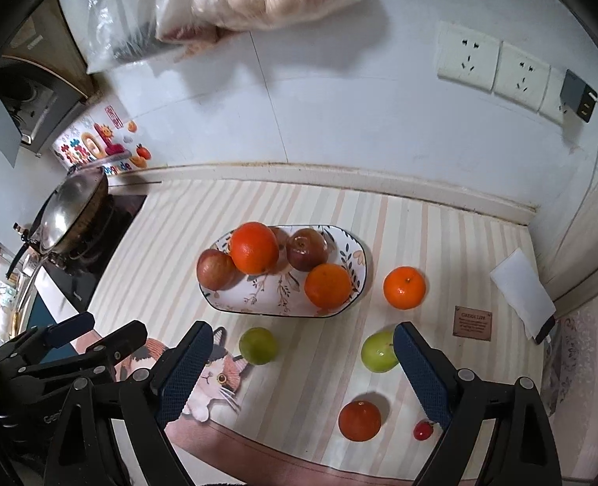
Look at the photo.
Of the spot at column 237, row 405 and the spot at column 173, row 76, the camera is farther from the spot at column 173, row 76.
The spot at column 367, row 417 lies at roughly 22.0 cm from the camera.
The spot at column 222, row 172 is more remote from the camera than the spot at column 276, row 428 by 28.2 cm.
A straight line from the spot at column 222, row 172 to the spot at column 237, row 405 would be 48.9 cm long.
